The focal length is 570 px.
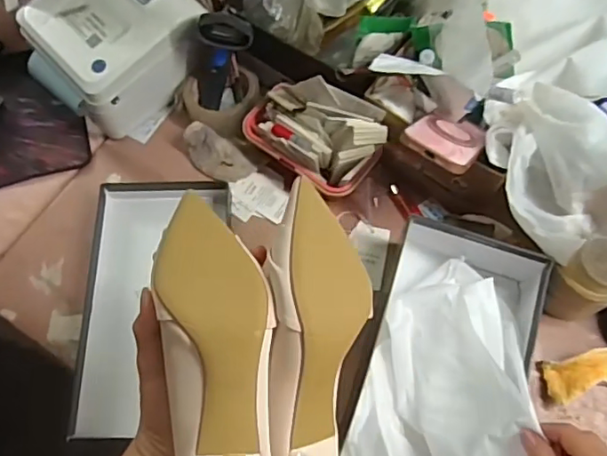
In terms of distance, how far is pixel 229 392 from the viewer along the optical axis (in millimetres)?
350

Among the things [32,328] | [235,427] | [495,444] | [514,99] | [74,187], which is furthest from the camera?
[74,187]

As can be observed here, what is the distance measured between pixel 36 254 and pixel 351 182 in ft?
1.32

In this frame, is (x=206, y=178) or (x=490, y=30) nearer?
(x=490, y=30)

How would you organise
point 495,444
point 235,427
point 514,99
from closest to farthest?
point 235,427 < point 495,444 < point 514,99

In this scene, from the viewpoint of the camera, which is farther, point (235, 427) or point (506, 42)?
point (506, 42)

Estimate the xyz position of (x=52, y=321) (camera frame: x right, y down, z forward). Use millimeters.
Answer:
(-301, 111, 657)

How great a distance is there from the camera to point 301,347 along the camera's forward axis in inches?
14.08

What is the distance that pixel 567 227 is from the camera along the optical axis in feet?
2.01

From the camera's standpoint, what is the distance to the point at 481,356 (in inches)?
22.20

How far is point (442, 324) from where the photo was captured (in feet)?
1.98

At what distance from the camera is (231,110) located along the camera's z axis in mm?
743

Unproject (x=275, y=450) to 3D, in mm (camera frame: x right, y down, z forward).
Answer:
(-19, 146, 370)

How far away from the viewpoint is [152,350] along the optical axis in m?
0.37

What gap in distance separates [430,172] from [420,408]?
0.28 metres

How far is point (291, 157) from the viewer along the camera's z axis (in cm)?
67.7

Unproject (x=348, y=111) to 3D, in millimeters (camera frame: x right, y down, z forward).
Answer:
(51, -135, 663)

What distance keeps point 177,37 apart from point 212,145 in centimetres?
13.8

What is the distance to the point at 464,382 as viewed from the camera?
1.855 ft

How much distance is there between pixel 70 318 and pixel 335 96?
40.9cm

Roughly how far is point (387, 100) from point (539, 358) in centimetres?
34.4

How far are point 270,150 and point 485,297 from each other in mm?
300

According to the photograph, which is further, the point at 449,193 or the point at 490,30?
the point at 449,193
